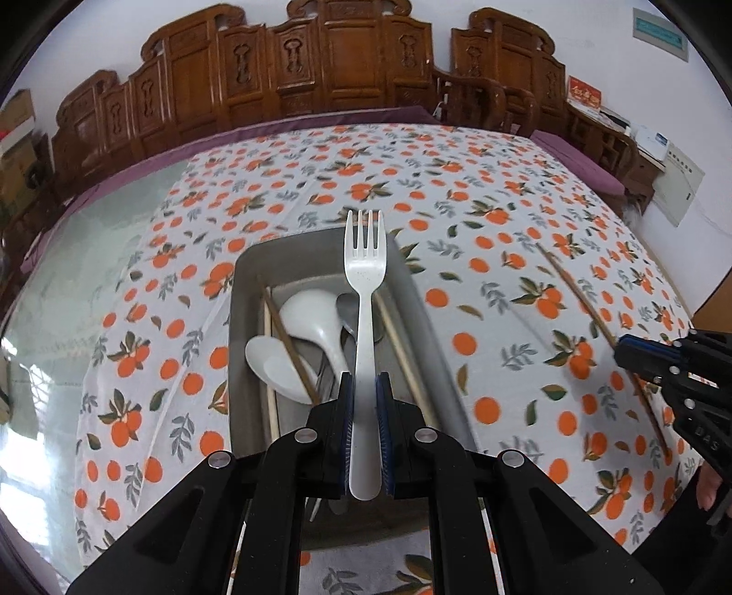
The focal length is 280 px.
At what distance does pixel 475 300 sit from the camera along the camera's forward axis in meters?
0.24

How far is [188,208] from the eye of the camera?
345 millimetres

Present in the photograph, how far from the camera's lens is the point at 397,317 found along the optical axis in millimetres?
228

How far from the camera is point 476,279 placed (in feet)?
0.84

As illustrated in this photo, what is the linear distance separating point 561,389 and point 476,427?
0.09 metres

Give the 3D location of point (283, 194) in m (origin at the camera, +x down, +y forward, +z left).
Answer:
(-0.157, 0.346, 0.111)

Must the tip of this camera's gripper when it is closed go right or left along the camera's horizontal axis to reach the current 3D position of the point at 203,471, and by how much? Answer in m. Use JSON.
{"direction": "left", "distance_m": 0.041}

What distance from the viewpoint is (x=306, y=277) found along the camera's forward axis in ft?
0.81

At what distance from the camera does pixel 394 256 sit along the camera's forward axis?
21.2 cm

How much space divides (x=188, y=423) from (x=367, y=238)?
0.19 m

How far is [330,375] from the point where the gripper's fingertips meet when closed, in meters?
0.07

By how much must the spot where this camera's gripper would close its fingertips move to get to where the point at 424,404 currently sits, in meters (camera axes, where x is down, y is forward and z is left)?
(0.030, 0.055, -0.041)

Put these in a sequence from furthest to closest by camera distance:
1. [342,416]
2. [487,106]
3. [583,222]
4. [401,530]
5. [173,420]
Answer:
[487,106] → [583,222] → [173,420] → [401,530] → [342,416]

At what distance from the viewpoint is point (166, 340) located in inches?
8.47

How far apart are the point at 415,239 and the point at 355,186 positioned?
5.17 inches

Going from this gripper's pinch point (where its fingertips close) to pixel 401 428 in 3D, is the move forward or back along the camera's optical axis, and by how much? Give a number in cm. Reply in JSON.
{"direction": "back", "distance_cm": 4.9}

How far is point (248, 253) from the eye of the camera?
0.20m

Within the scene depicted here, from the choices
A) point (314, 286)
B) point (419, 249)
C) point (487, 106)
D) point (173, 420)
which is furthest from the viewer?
point (487, 106)

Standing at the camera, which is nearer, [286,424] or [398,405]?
[398,405]

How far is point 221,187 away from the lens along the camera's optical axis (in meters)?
0.37

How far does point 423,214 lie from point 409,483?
0.31m

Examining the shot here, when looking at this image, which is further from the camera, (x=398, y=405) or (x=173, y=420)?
(x=173, y=420)

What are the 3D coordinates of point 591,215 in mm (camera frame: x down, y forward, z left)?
(-171, 357, -402)

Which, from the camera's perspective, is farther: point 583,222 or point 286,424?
point 583,222

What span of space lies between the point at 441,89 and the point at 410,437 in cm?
125.1

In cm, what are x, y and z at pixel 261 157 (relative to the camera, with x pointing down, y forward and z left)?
(-28.2, 43.4, 19.1)

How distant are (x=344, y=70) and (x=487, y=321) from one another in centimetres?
120.5
